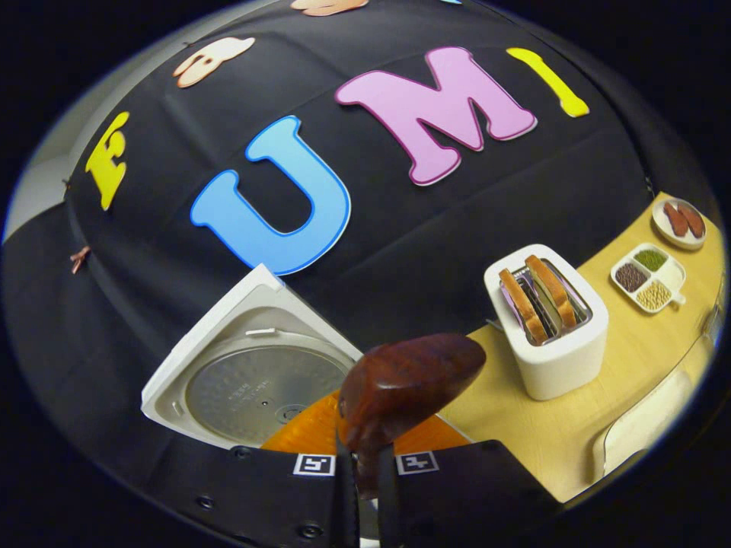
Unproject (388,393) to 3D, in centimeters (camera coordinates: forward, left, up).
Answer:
(5.9, -0.7, -3.7)

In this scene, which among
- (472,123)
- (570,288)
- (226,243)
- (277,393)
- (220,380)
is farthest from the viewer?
(226,243)

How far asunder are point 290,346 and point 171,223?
18.54 inches

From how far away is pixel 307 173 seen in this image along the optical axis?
1.359 ft

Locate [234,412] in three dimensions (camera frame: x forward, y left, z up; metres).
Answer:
(0.189, 0.136, -0.163)

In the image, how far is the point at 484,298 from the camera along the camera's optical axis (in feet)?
1.767

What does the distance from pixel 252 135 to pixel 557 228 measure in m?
0.717

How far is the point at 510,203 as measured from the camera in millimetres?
437

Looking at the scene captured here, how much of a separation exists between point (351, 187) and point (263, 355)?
36.6cm

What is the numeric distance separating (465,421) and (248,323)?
0.392 metres

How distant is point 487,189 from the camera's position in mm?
429

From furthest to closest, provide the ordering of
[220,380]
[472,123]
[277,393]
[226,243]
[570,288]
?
[226,243], [472,123], [570,288], [277,393], [220,380]

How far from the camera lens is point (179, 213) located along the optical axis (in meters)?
0.411

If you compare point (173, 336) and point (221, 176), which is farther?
point (173, 336)

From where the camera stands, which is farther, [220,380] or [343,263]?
[343,263]

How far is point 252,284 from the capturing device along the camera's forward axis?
166 mm

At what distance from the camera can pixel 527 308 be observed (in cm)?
23.4

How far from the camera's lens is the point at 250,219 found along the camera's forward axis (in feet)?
1.458

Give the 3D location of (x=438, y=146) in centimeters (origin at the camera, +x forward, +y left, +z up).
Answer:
(39.6, -14.2, 27.8)

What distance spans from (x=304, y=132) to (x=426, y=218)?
0.308 meters

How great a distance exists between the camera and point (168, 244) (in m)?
0.414

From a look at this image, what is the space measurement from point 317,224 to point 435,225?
233 millimetres

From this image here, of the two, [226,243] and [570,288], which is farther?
[226,243]
